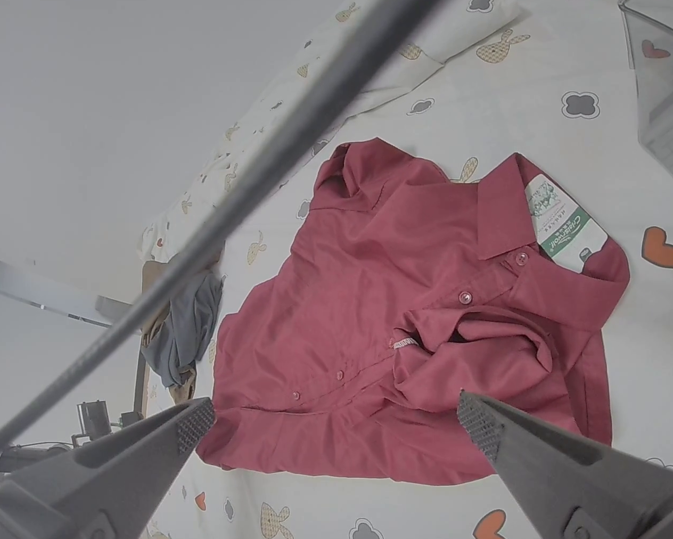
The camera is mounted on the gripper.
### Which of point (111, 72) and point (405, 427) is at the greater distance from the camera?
point (111, 72)

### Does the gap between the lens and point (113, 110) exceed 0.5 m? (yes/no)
Yes

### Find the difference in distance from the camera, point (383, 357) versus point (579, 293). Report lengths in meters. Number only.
0.125

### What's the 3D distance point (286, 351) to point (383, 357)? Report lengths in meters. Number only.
0.188

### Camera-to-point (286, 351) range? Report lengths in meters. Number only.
0.424

